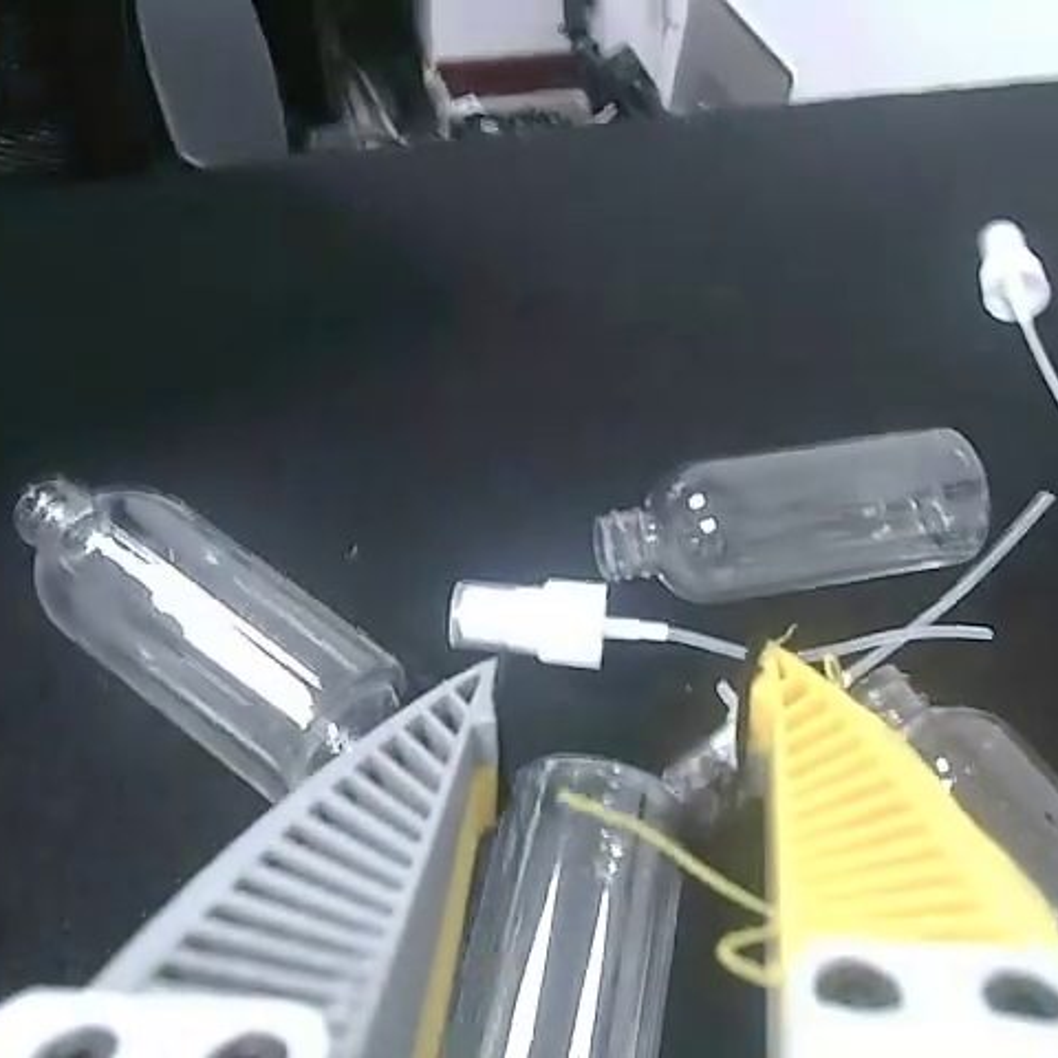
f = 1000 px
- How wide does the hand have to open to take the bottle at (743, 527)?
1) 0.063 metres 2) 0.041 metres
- 2
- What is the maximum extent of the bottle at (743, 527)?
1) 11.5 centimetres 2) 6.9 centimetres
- 1
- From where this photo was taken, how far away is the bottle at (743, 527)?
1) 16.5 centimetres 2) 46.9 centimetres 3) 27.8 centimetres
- 3
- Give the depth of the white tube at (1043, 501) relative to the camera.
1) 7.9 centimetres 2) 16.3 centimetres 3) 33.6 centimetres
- 3
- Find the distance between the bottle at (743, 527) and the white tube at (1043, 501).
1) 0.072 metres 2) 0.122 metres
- 2
